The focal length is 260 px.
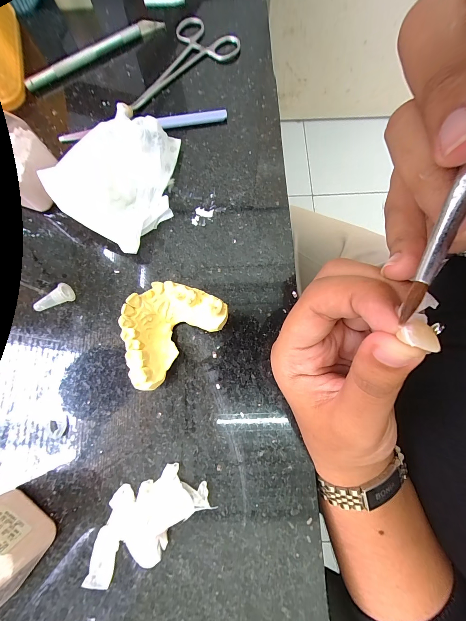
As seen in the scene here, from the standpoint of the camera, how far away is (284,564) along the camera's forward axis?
0.483ft

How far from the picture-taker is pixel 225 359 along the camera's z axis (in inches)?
6.93

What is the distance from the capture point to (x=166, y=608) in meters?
0.143

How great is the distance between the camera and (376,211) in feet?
3.745

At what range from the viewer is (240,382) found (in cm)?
17.3

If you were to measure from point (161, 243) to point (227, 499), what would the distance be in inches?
6.89

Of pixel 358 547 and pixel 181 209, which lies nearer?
pixel 358 547

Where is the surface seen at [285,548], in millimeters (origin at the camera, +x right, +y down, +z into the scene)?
(30, 135, 149)

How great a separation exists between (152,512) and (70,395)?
0.087 meters

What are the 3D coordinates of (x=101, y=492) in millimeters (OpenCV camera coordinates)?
(-79, 109, 157)

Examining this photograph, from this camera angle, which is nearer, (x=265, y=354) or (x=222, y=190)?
(x=265, y=354)

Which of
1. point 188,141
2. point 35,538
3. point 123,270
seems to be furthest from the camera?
point 188,141

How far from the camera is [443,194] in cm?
7.7

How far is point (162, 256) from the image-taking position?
7.67 inches

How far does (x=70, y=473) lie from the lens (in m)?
0.160

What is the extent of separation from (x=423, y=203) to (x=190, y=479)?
0.177m

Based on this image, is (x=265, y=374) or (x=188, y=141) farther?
(x=188, y=141)

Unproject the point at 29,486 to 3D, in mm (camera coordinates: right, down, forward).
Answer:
(-123, 105, 158)

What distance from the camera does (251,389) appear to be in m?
0.171

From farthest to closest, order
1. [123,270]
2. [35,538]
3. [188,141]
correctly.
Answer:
[188,141] → [123,270] → [35,538]

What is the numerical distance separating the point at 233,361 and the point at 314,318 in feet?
0.267

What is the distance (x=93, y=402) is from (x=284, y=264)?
0.160m

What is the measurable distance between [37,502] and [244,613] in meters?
0.132
